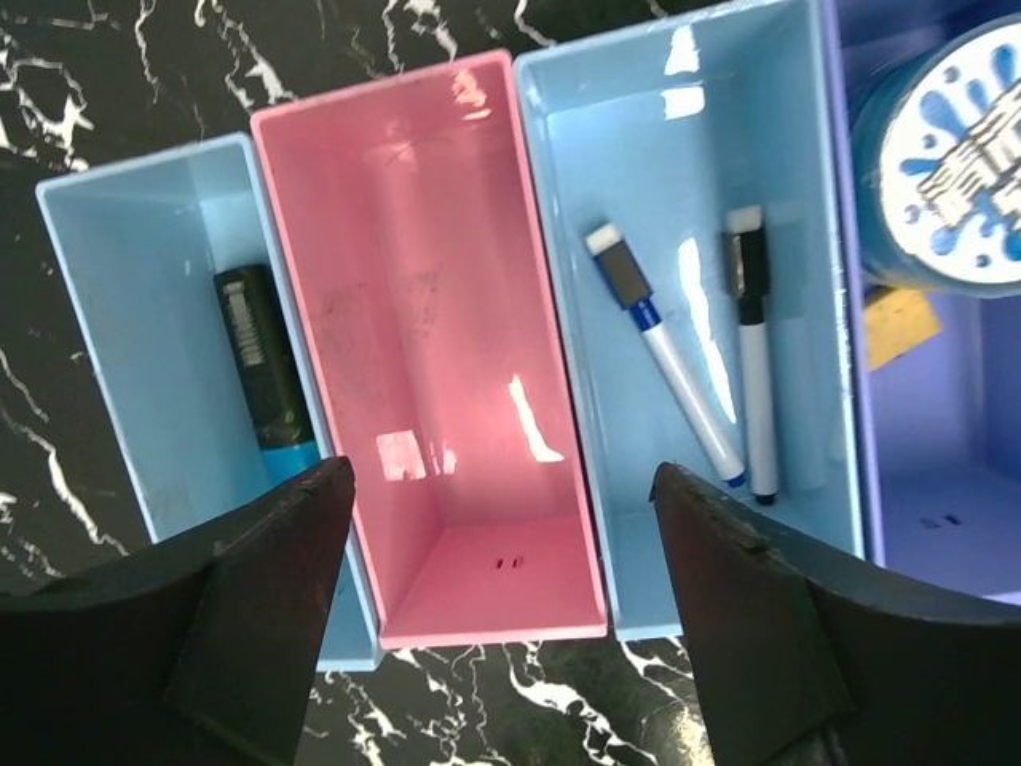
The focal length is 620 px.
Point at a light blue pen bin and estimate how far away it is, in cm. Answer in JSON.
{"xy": [144, 230], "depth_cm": 22.1}
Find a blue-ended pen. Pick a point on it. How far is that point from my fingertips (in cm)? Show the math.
Where the fingertips would meet: at (504, 469), depth ~ 14.9 cm
Blue-ended pen: at (614, 259), depth ~ 22.0 cm
Forward = object depth - fingertip depth = 22.0 - 14.9 = 7.1 cm
Right of the fingertips ~ 3.8 cm
Down from the fingertips ~ -6.5 cm
Straight-line distance = sqrt(forward**2 + right**2 + down**2) = sqrt(7.1**2 + 3.8**2 + (-6.5)**2) = 10.3 cm
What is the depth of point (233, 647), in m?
0.085
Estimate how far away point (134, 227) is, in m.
0.217
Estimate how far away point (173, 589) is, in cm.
7.0
